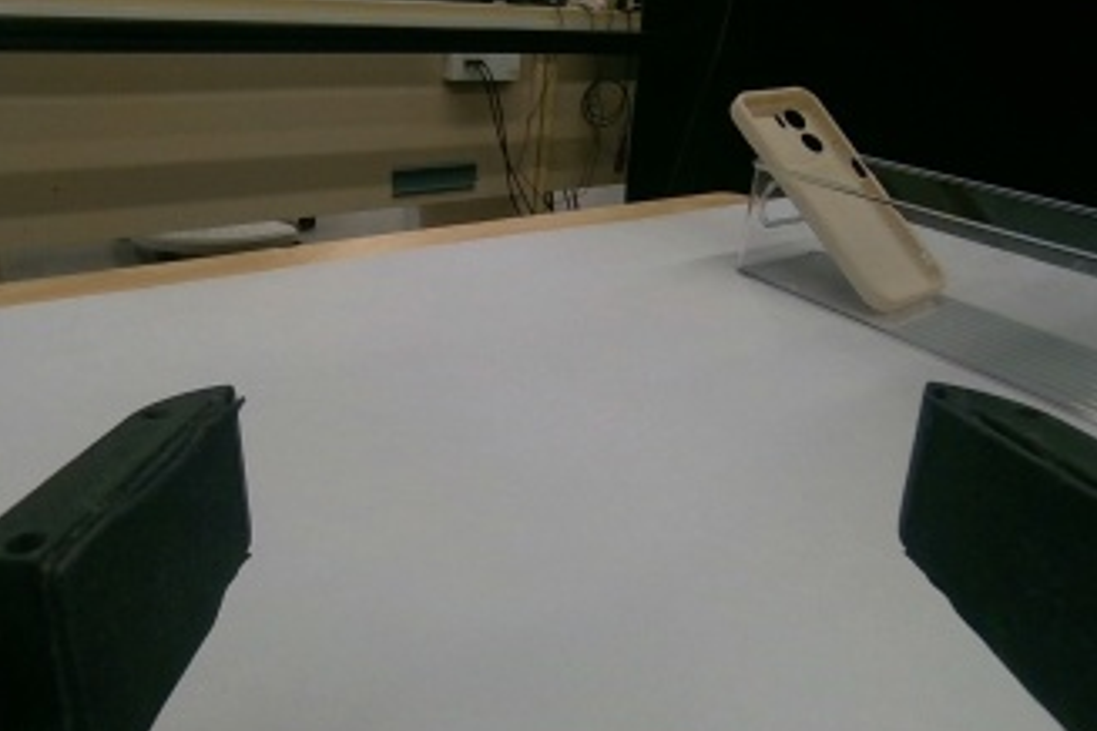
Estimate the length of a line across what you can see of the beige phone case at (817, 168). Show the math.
Physical size ~ 17.1 cm
Endpoints: (762, 91), (915, 303)
Apparent size = sqrt((915 - 762)**2 + (303 - 91)**2) = 261 px
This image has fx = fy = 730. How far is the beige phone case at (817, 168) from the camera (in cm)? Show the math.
Distance = focal length * physical size / apparent size = 730 * 17.1 / 261 = 47.8 cm
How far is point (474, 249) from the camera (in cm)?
50.8
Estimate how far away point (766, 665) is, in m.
0.20
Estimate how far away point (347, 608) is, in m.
0.21
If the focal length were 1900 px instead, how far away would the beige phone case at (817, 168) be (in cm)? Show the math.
Distance = focal length * physical size / apparent size = 1900 * 17.1 / 261 = 124.5 cm
